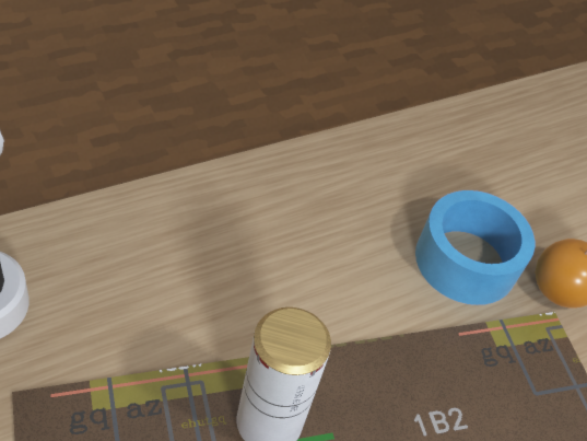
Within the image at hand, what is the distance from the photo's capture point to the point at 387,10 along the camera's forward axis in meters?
2.532

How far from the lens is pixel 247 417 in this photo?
1.942 ft

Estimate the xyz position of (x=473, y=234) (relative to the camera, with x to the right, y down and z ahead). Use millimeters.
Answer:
(181, 15, 803)

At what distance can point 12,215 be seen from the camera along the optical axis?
0.734m

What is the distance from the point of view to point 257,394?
1.830ft

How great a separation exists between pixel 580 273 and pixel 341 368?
234mm

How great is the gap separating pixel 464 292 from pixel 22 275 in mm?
390

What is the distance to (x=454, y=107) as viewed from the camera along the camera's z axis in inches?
36.41

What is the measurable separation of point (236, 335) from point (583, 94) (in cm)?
55.3

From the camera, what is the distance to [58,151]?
1.952 metres

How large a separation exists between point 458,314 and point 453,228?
100 millimetres

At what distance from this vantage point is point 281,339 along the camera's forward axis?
53.2 centimetres

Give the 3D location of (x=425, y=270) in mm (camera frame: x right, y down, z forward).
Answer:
(125, 48, 753)

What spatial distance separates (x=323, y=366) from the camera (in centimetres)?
53.3

